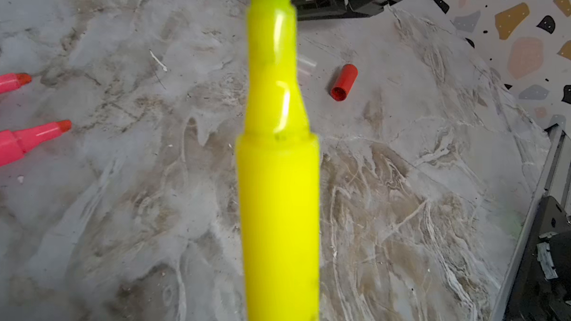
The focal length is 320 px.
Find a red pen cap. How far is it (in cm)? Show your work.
Location: (345, 82)
Opposite edges: (335, 100), (353, 65)
Apparent size = sqrt((353 - 335)**2 + (100 - 65)**2) = 39 px
Physical size ~ 3.8 cm
Distance from the camera = focal length * physical size / apparent size = 320 * 3.8 / 39 = 31.2 cm
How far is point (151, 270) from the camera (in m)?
0.170
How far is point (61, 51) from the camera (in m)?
0.199
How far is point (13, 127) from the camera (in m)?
0.169
